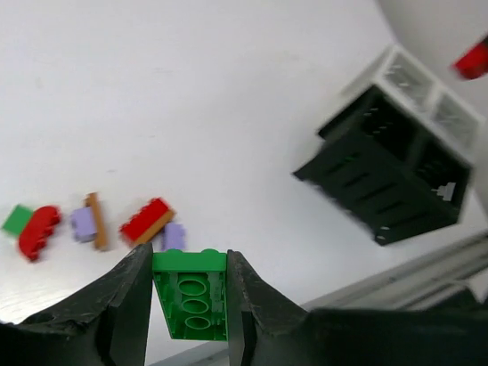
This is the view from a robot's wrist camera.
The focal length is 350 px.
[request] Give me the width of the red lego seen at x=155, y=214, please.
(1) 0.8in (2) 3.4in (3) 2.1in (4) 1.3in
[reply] 4
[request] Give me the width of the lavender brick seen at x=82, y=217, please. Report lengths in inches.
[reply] 1.0in.
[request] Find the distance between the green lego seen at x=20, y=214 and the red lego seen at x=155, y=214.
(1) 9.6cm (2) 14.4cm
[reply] 2
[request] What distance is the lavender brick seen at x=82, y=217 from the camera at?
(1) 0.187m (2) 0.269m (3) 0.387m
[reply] 3
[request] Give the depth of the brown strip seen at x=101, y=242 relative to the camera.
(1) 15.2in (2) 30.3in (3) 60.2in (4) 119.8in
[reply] 1
